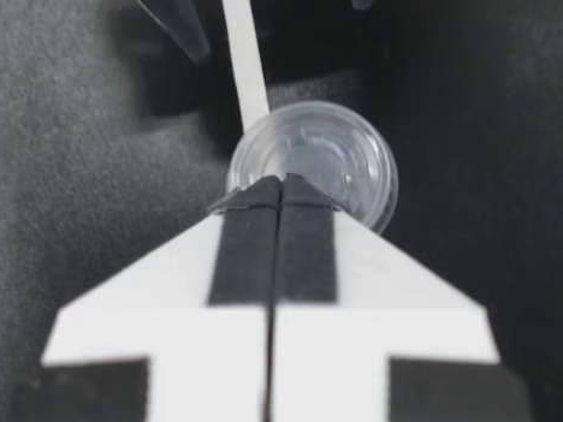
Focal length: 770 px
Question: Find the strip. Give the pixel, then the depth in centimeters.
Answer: (241,41), 25.5 centimetres

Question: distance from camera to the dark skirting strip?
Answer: I can't see the dark skirting strip here.

